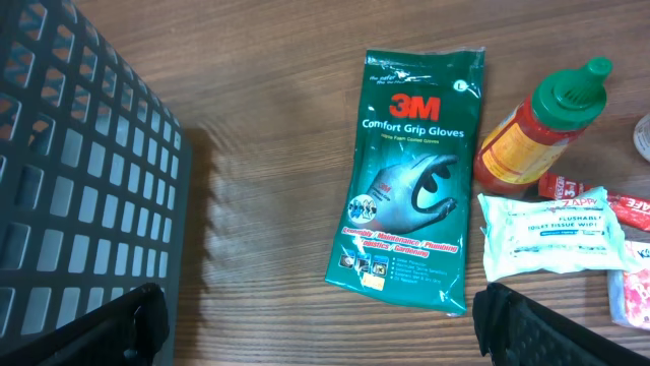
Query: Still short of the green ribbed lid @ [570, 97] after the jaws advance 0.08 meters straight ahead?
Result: yes
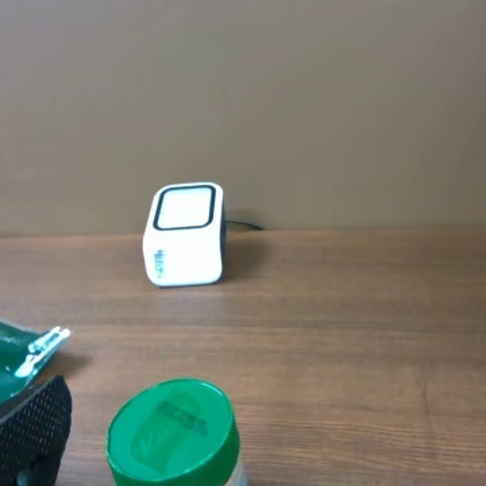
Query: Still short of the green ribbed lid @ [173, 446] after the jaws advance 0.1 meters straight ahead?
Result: no
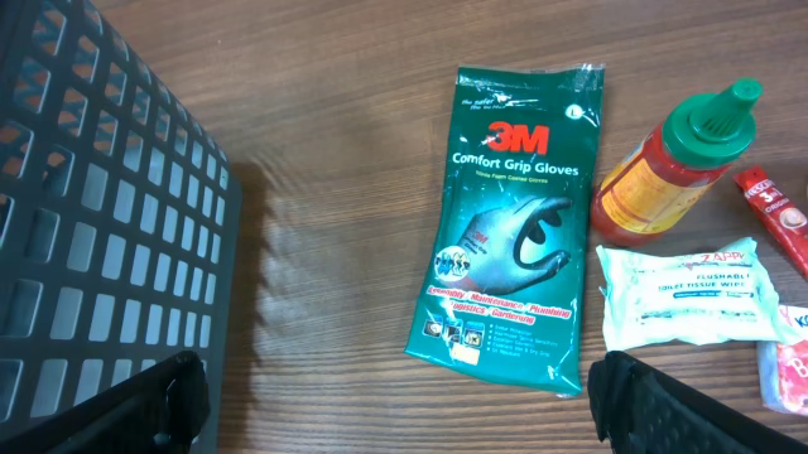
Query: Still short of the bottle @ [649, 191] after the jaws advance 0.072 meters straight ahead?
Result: yes
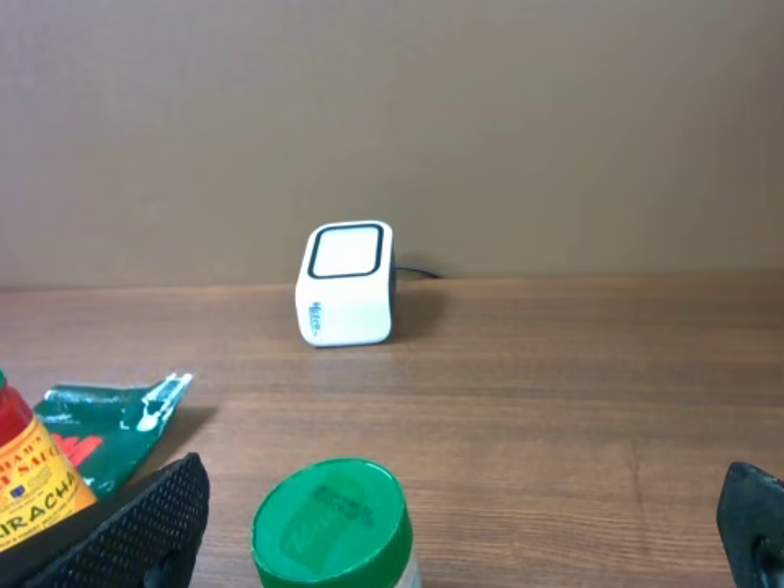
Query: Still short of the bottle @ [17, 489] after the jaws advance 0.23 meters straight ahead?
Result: no
